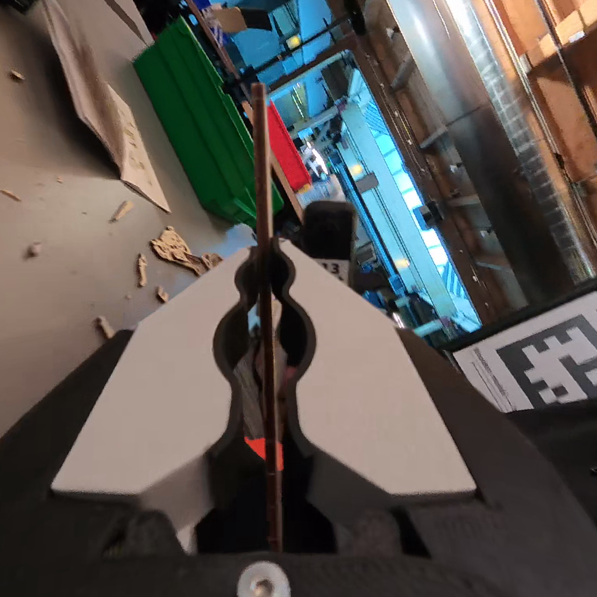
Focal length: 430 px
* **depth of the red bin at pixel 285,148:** 81.0 in
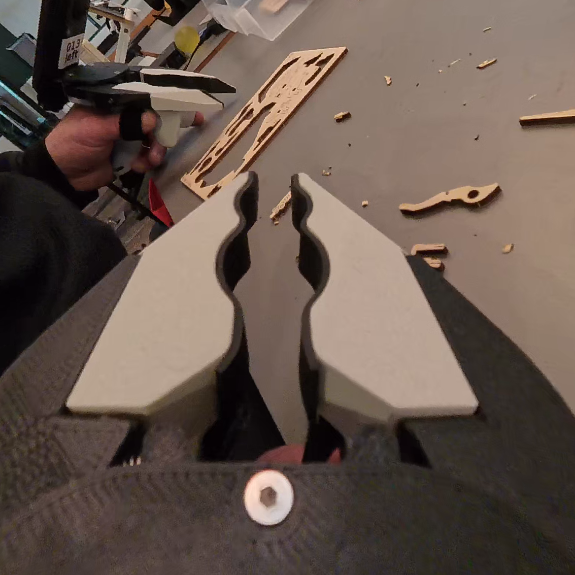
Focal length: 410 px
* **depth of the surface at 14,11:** 140.1 in
